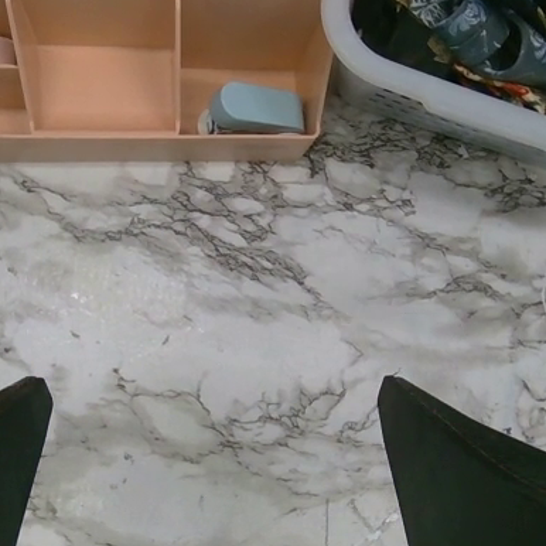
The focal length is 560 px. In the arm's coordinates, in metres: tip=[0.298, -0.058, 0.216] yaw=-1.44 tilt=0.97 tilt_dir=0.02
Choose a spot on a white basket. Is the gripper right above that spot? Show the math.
White basket: pixel (487, 128)
Spot straight below the gripper: (178, 377)
Gap right in the picture ≈ 0.148 m
Gap up in the picture ≈ 0.126 m
Picture right, in the arm's axes = (cos(yaw), sin(yaw)) = (cos(-1.44), sin(-1.44)) = (0.130, -0.991)
Picture up, in the arm's axes = (-sin(yaw), cos(yaw)) = (0.991, 0.130)
Move = gap right × picture right + gap up × picture up = 0.148 × (0.130, -0.991) + 0.126 × (0.991, 0.130) = (0.144, -0.130) m
New position = tip + move = (0.298, -0.058) + (0.144, -0.130) = (0.442, -0.188) m
Length of the move = √(0.144² + (-0.130)²) = 0.194 m
Lined up (within 0.02 m)? 0.194 ≥ 0.02, so no
